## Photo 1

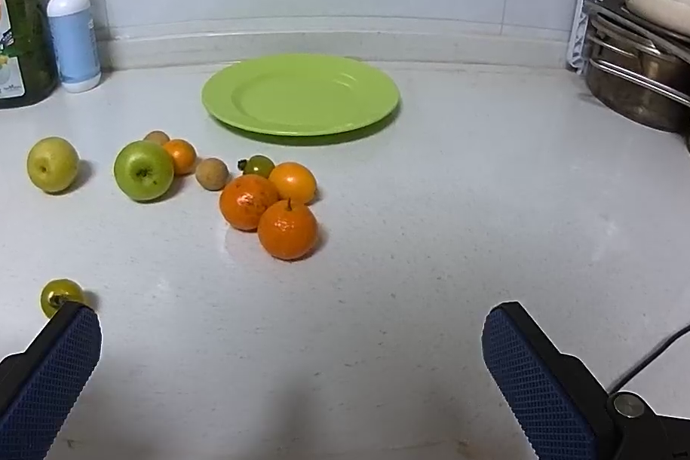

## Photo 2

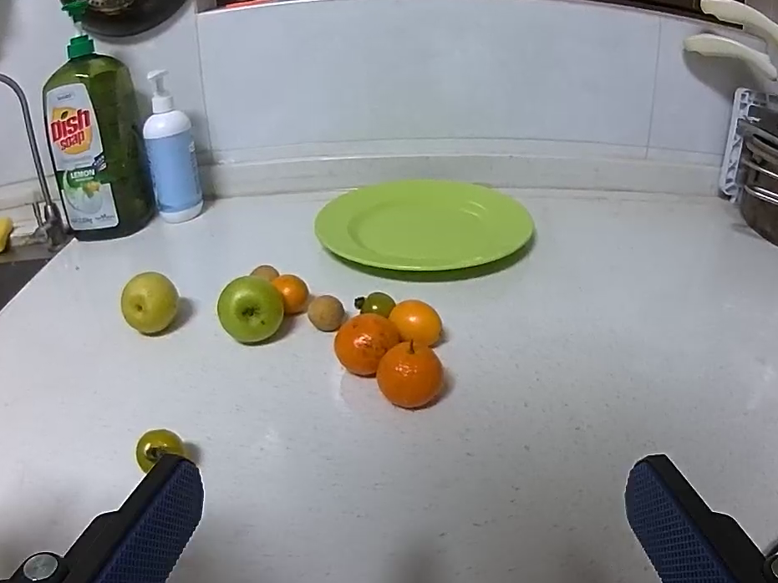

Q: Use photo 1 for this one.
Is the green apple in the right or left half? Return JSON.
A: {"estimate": "left"}
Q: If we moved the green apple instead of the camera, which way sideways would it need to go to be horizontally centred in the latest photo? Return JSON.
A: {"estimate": "right"}
